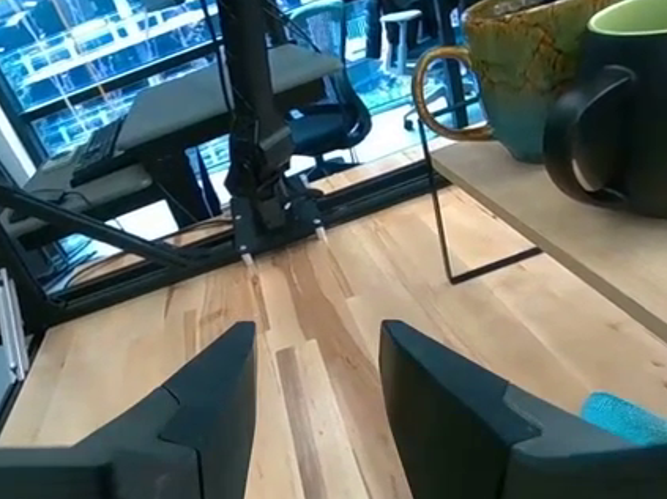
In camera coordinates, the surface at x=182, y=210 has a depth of 1.060 m.
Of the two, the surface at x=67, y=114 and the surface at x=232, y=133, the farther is the surface at x=67, y=114.
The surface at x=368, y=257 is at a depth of 0.645 m.
